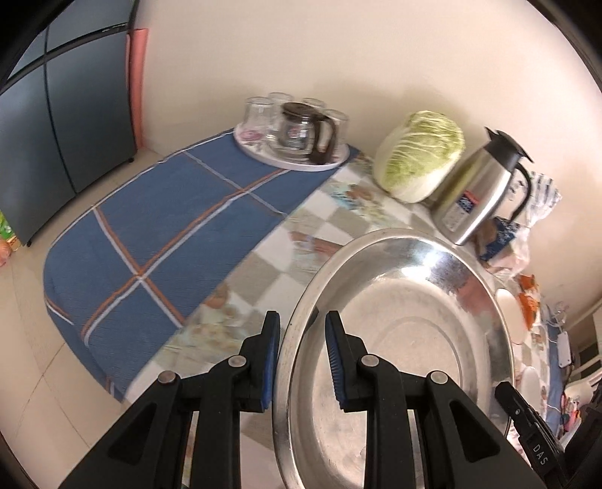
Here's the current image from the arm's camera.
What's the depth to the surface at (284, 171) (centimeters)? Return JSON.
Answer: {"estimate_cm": 43}
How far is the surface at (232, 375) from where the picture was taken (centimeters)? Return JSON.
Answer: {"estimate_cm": 7}
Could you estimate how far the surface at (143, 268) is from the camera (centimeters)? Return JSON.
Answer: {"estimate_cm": 25}
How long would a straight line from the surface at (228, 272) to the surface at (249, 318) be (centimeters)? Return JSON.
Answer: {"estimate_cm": 7}
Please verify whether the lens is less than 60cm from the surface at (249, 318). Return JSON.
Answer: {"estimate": true}
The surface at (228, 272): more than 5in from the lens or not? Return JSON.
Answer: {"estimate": true}
